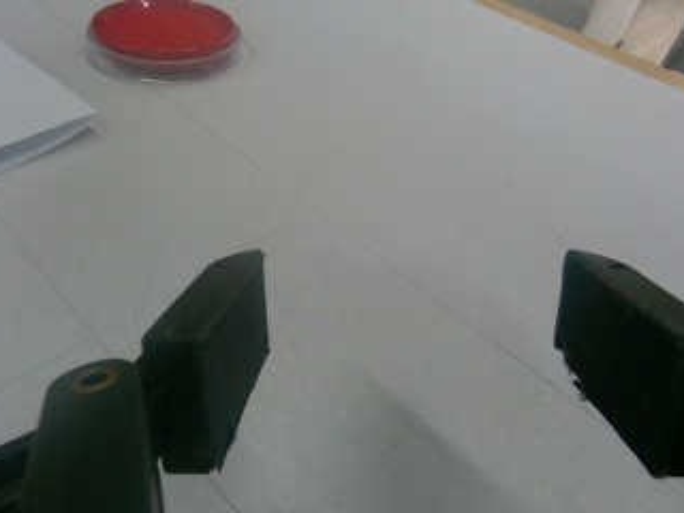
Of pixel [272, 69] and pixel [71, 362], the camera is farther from pixel [272, 69].
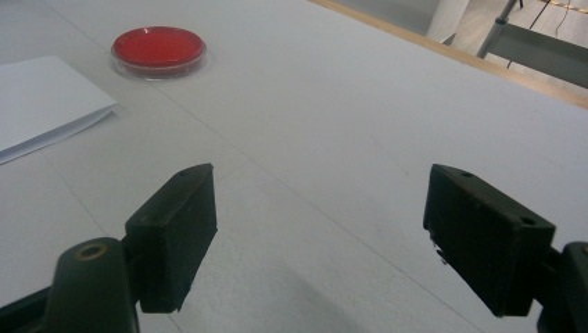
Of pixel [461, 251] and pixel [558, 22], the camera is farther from pixel [558, 22].
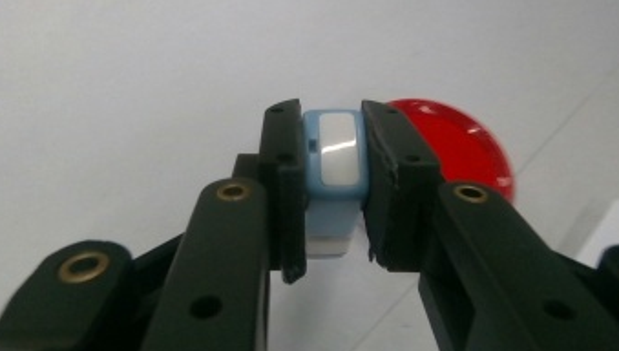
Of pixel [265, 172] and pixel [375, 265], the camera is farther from pixel [375, 265].
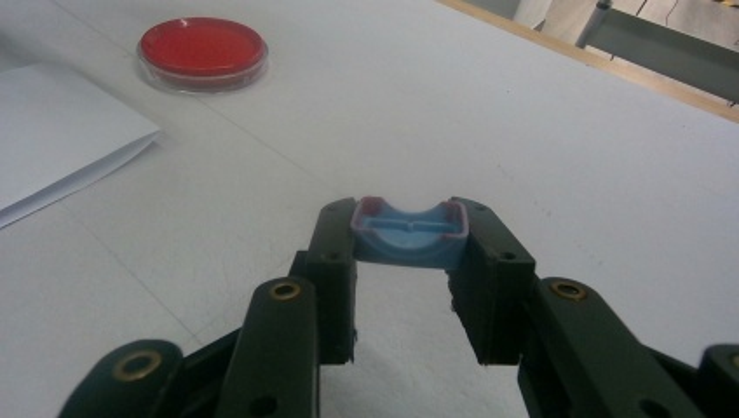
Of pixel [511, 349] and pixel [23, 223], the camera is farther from pixel [23, 223].
